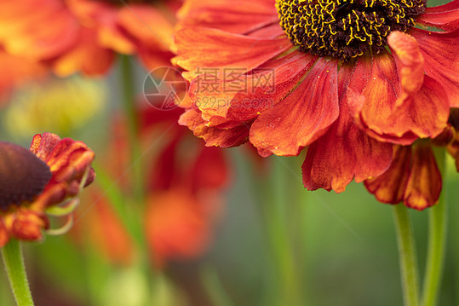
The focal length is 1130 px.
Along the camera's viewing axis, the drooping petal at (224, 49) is 0.168 m out.
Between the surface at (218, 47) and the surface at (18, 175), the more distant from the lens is the surface at (218, 47).
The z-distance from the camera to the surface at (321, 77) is 0.163 m.
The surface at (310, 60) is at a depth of 0.166 m.
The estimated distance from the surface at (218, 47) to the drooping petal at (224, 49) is 0.001 m.
